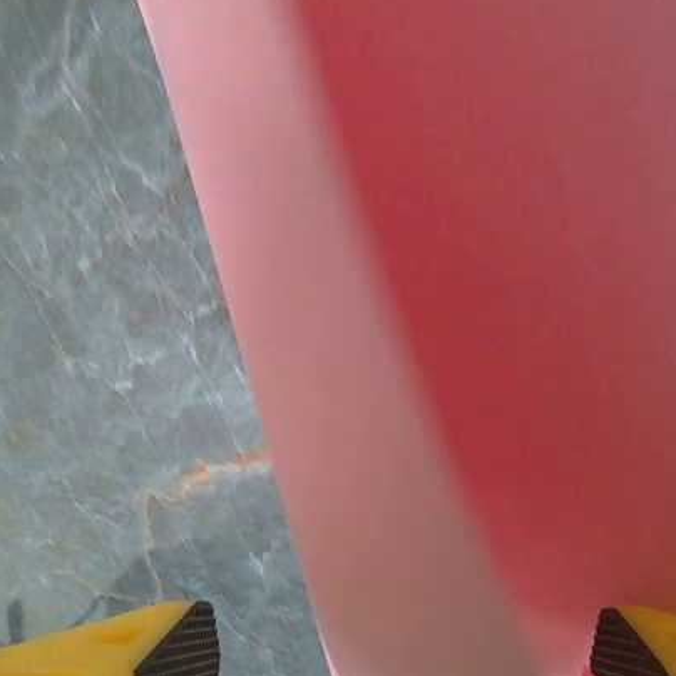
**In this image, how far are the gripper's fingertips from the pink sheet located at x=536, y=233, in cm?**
approx. 5.8 cm

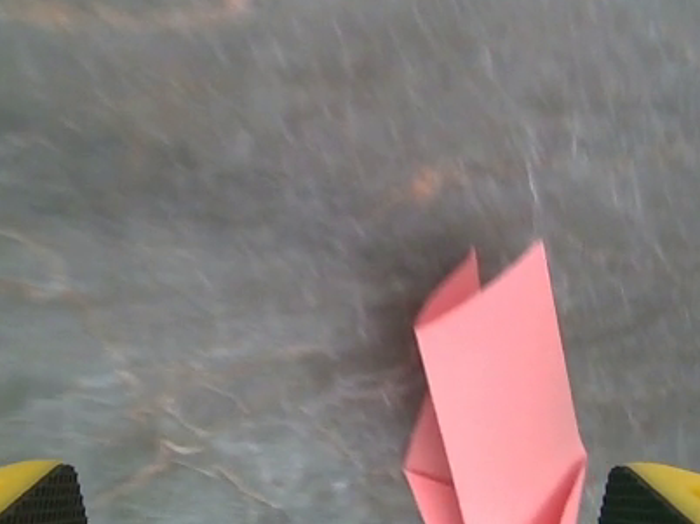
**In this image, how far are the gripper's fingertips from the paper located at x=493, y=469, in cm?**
approx. 18.4 cm

